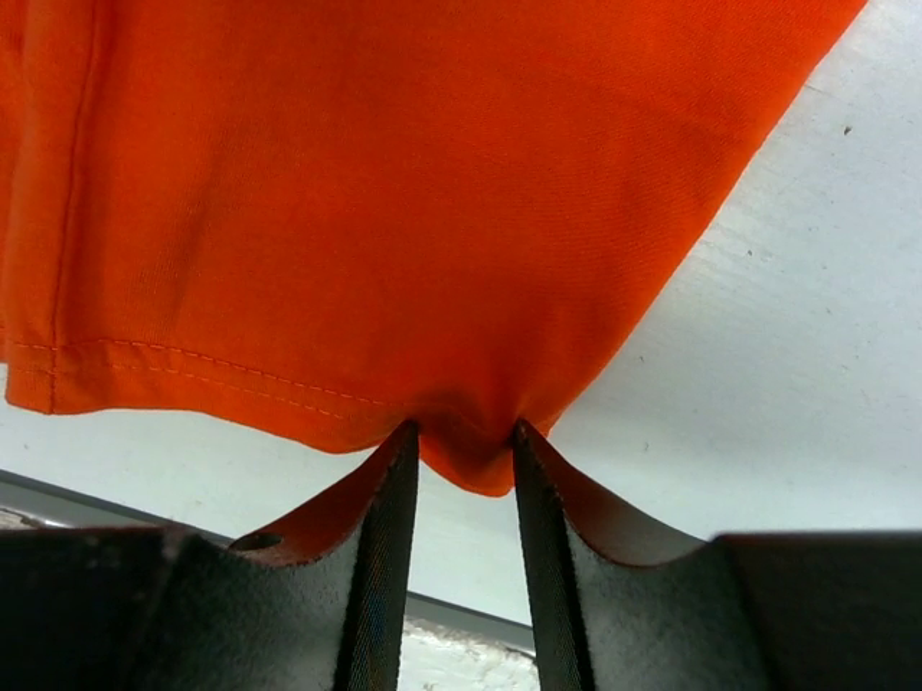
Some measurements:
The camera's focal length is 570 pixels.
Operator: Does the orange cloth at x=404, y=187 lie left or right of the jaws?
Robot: left
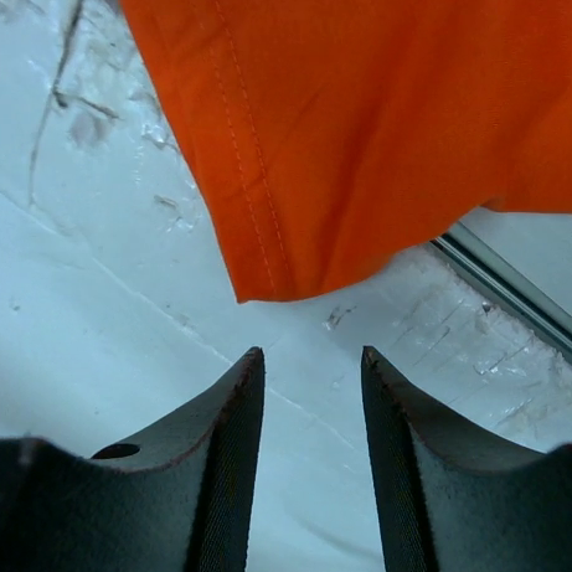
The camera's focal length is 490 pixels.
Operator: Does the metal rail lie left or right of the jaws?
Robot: right
